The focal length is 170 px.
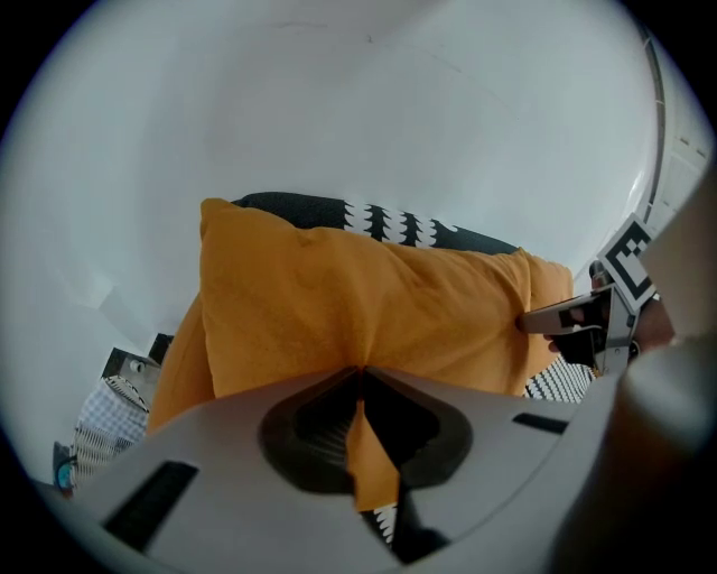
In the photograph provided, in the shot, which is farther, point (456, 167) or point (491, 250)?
point (491, 250)

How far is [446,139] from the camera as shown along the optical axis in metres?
0.21

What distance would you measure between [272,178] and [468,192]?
14.12 inches

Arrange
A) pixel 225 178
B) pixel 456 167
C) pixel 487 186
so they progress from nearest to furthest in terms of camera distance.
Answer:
pixel 225 178
pixel 456 167
pixel 487 186

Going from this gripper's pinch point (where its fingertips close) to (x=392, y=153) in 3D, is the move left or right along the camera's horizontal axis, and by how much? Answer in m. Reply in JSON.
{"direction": "right", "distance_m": 0.045}

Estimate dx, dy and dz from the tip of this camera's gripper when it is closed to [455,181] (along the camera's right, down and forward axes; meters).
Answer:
(0.173, -0.251, 0.151)

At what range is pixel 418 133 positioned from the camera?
202mm

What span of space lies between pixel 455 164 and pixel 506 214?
0.21 m

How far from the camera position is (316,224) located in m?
0.23

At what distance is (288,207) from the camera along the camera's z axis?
0.729 ft

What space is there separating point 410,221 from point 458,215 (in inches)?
5.24

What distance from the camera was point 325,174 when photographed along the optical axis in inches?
9.11

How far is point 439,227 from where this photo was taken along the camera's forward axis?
0.29 metres

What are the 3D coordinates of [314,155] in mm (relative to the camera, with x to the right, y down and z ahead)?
(-65, -195, 209)

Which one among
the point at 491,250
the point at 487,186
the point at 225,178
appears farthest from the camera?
the point at 491,250

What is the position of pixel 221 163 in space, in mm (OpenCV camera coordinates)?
(-210, -189, 181)

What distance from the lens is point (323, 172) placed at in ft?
0.75

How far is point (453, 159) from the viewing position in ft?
0.76

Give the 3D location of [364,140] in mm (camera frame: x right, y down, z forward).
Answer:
(9, -216, 204)

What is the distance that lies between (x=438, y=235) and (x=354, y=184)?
17.6 cm

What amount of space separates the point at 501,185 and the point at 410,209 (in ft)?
0.74

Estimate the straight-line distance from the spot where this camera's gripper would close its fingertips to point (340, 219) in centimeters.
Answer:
20.7

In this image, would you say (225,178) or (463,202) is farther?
(463,202)

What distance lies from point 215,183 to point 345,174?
0.700ft

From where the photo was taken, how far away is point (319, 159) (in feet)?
0.70

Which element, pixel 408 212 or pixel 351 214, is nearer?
pixel 351 214
